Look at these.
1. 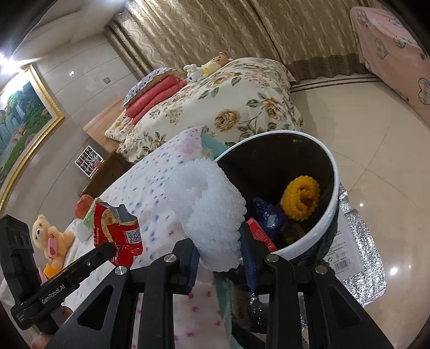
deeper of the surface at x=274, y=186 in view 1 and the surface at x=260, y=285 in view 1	surface at x=274, y=186 in view 1
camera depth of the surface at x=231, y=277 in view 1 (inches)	6.8
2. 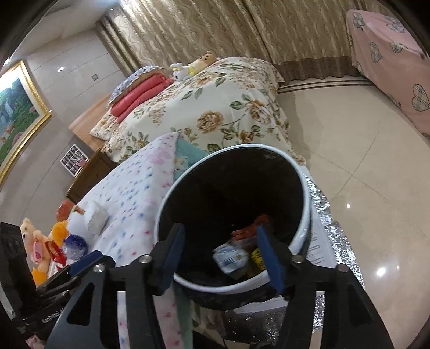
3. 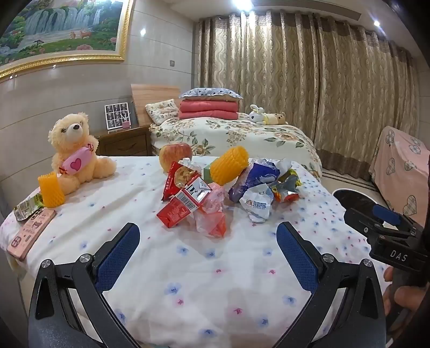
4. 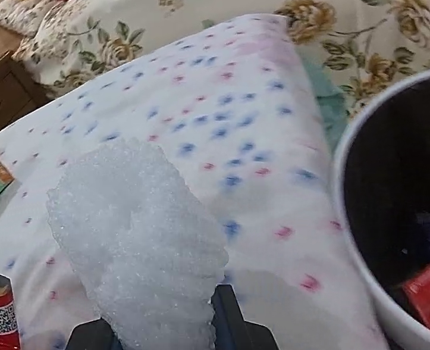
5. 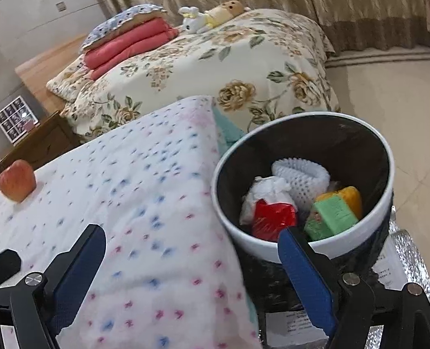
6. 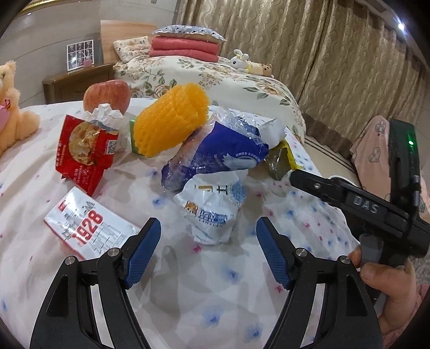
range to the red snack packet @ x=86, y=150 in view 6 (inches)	5.3
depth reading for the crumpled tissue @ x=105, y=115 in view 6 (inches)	6.6
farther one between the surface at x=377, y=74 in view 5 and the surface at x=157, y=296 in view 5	surface at x=377, y=74 in view 5
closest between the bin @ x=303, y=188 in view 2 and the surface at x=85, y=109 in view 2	bin @ x=303, y=188 in view 2
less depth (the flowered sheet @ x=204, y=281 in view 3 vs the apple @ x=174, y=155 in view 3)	flowered sheet
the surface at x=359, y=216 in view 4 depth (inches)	7.7
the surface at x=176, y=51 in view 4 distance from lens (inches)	14.4
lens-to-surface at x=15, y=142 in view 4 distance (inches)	15.8
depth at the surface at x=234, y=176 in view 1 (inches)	11.6
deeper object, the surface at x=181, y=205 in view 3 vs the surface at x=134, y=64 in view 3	surface at x=134, y=64 in view 3
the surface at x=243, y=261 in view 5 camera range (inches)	8.7
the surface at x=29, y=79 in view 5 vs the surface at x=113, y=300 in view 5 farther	surface at x=29, y=79 in view 5
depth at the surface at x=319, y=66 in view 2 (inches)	45.8
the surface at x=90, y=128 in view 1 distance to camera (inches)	51.4
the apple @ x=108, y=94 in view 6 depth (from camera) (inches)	8.2
